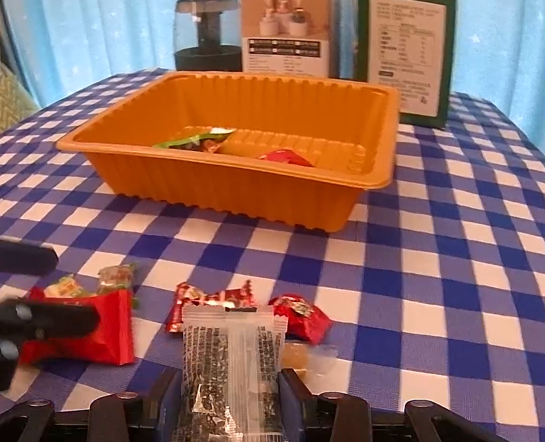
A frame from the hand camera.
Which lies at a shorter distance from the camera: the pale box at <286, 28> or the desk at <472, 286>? the desk
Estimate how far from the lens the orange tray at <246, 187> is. approximately 29.4 cm
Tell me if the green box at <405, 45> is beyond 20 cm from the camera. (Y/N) Y
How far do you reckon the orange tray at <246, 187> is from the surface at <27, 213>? approximately 21.8 cm
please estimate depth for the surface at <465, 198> approximately 35.4 cm
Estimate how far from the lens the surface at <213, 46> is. approximately 65.5 cm
